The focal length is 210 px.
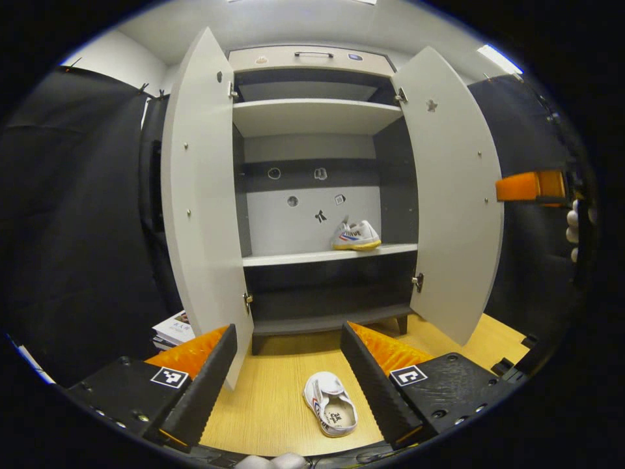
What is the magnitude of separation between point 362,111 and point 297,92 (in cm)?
27.7

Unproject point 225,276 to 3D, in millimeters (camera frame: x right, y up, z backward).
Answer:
(-145, -80, -320)

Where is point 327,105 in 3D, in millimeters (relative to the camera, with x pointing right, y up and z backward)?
(47, 372, -433)

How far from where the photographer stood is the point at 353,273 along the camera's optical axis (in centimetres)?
74.1

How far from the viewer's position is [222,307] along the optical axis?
0.276 m

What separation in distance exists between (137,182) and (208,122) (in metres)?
0.852

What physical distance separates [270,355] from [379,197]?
27.75 inches

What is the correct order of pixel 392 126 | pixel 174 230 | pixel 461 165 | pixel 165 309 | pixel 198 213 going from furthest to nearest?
pixel 165 309, pixel 392 126, pixel 461 165, pixel 198 213, pixel 174 230

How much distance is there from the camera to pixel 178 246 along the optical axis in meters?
0.173

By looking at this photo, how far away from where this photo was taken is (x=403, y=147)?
0.549 m

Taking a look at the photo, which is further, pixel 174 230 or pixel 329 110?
pixel 329 110

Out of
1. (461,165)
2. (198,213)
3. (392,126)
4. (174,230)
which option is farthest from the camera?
(392,126)

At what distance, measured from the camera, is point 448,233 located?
42.7cm

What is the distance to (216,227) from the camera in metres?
0.299

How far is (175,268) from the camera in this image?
17.3 cm

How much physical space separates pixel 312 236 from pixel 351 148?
0.388m

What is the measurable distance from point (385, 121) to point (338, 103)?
209 mm

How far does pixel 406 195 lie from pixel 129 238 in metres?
1.134

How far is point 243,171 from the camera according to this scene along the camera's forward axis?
613 mm

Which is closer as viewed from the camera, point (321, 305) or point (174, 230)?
point (174, 230)

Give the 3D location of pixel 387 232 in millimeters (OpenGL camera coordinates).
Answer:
(268, 7, -706)

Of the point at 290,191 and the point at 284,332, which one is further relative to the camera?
the point at 290,191

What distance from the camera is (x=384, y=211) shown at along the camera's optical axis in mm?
712
